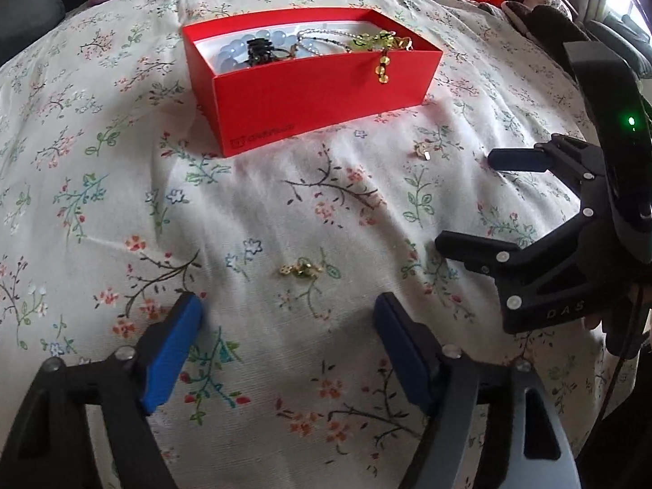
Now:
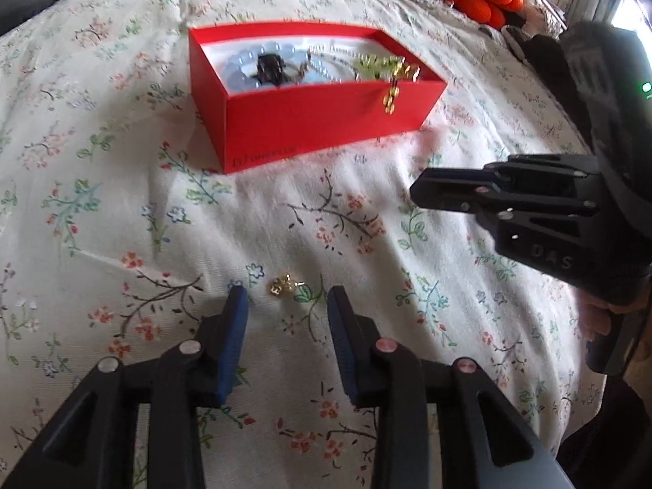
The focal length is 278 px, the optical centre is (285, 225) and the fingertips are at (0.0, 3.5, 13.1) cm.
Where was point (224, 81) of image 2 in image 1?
[215, 68]
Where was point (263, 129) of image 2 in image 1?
[256, 108]
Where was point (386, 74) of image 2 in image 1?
[378, 47]
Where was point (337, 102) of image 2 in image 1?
[328, 75]
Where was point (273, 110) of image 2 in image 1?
[263, 87]
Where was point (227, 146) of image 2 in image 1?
[222, 127]
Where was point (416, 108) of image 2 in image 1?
[415, 81]
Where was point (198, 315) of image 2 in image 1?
[197, 292]
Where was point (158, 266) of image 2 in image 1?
[160, 248]
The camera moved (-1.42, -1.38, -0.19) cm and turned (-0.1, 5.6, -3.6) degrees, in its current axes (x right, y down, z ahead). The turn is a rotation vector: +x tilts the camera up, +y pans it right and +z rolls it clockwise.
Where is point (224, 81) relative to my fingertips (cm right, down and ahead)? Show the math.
In image 1: (215, 68)
Lens distortion: too large to triangulate
Depth by eye: about 14.1 cm
Right of the camera: about -3.5 cm
Down from the camera: about -8.2 cm
Offset = (right, down, depth) - fingertips = (-3.5, -8.2, 14.1) - (0.0, 3.5, 13.1) = (-3.5, -11.7, 1.0) cm
If I closed now, would that point be between the fingertips? no
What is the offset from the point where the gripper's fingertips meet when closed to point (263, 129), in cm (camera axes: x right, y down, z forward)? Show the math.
In image 1: (256, 108)
Lens distortion: small
Without the rotation = (256, 108) rotated by (0.1, -5.6, 3.6) degrees = (236, 103)
Disparity in x = 236 - 263 = -27 px
Pixels from centre = 236 - 285 = -49 px
Depth = (focal length * move right - pixels from centre * move ahead) / disparity = (278 * (-1.42) - (-49) * (-0.19)) / (-27) = (-394.76 - 9.31) / (-27) = -404.07 / (-27) = 15.0 cm
Right of the camera: about -1.3 cm
Down from the camera: about -5.4 cm
Offset = (right, down, depth) - fingertips = (-1.3, -5.4, 15.0) - (0.0, 3.5, 13.1) = (-1.3, -8.9, 1.9) cm
If I closed now, would that point be between the fingertips? no
